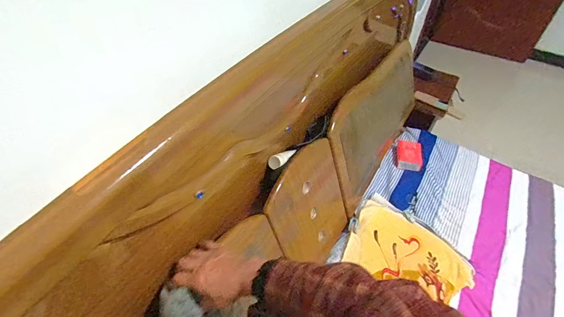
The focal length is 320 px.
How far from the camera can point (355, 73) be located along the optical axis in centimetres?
113.8

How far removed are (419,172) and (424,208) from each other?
0.166 meters

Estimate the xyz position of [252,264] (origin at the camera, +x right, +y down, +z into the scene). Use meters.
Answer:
(-0.048, 0.171, 0.517)

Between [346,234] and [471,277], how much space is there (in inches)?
16.82

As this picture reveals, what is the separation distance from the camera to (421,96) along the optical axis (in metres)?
1.582

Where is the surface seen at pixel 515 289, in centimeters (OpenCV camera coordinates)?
(77.6, 43.5, 106.7)

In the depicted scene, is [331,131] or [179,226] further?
[331,131]

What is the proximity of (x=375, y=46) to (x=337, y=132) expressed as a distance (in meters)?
0.542

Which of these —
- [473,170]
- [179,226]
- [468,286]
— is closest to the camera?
[179,226]

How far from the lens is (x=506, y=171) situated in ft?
4.627

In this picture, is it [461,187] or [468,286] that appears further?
[461,187]

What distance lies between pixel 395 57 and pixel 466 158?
55.2 centimetres

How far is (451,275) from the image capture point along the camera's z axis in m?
1.018

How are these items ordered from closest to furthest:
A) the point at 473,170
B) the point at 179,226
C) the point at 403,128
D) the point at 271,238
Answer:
the point at 179,226, the point at 271,238, the point at 473,170, the point at 403,128

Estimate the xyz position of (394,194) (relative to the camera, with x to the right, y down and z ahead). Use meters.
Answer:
(0.453, 0.146, 1.289)

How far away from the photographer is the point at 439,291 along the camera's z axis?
929 mm

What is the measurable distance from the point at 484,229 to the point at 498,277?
18.3 centimetres

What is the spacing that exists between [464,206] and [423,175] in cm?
18.9

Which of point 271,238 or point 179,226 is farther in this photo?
point 271,238

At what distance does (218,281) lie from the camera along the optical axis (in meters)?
0.496

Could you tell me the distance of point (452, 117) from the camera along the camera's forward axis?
2600mm

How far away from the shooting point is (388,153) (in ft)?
4.705

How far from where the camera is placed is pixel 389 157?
55.23 inches
